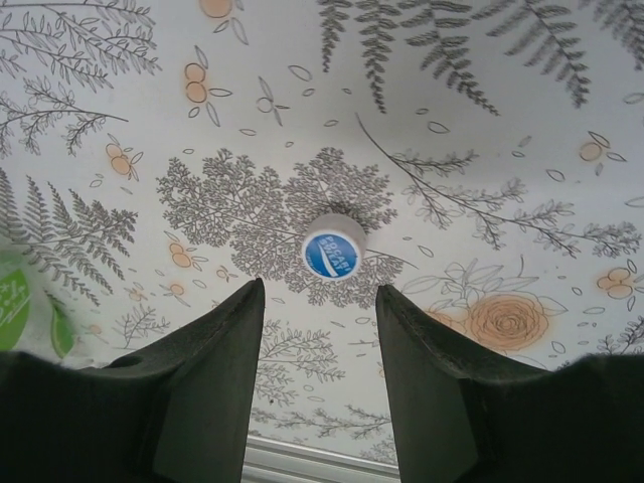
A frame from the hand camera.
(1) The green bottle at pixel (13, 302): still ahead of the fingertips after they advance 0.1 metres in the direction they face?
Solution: No
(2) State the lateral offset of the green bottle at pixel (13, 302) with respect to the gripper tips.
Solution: Left 0.184 metres
